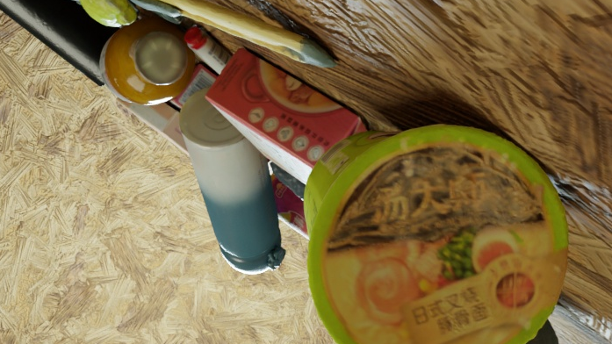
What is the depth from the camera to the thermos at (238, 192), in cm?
70.9
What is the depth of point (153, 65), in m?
0.61
